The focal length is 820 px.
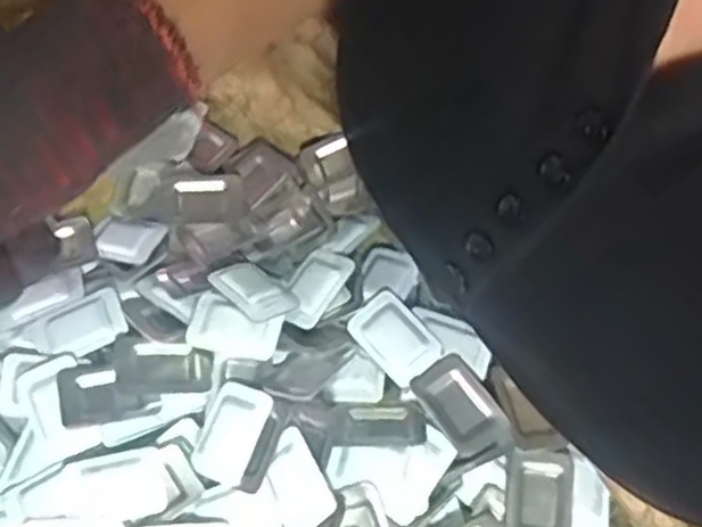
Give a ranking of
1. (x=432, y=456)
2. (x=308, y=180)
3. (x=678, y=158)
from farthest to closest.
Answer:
(x=308, y=180)
(x=432, y=456)
(x=678, y=158)

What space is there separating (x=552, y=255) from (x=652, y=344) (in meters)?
0.042

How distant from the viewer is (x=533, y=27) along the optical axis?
247mm

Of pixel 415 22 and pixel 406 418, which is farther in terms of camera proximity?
pixel 406 418

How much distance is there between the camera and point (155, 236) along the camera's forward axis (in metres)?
0.387

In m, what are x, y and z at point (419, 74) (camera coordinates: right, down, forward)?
(0.024, -0.065, 0.284)

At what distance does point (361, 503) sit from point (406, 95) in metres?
0.163

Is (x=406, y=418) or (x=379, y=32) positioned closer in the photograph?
(x=379, y=32)

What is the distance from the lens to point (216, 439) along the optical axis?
348 mm

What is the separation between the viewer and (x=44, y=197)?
28.1 centimetres

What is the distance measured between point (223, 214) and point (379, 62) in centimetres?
13.7

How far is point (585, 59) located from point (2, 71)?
184 mm

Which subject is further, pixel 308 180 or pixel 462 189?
pixel 308 180

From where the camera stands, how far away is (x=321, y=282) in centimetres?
37.4

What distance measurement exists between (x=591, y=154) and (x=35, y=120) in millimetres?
179

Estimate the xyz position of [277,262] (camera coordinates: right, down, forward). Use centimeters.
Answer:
(-3.5, -0.1, 39.3)

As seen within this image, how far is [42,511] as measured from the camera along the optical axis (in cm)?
32.9

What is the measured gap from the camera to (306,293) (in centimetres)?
37.3

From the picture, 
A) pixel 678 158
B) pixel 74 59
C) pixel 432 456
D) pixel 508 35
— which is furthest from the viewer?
pixel 432 456

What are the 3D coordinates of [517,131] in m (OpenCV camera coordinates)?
(0.053, -0.042, 0.265)

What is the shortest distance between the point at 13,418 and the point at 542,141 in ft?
0.810

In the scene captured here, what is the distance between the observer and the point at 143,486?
1.095ft

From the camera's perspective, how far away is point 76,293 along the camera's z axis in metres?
0.370
